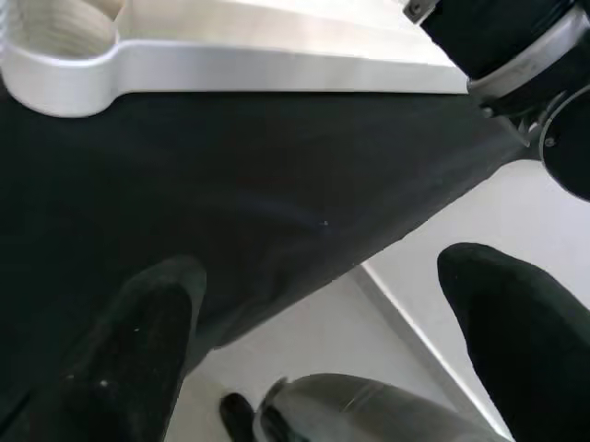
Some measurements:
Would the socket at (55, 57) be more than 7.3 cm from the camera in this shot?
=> yes
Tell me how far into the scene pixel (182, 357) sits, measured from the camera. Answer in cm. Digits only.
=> 8.1
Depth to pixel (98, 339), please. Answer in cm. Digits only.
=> 6.2
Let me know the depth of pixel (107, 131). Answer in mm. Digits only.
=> 208
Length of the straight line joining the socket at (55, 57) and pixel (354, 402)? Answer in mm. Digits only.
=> 334
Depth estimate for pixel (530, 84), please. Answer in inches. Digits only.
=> 7.0
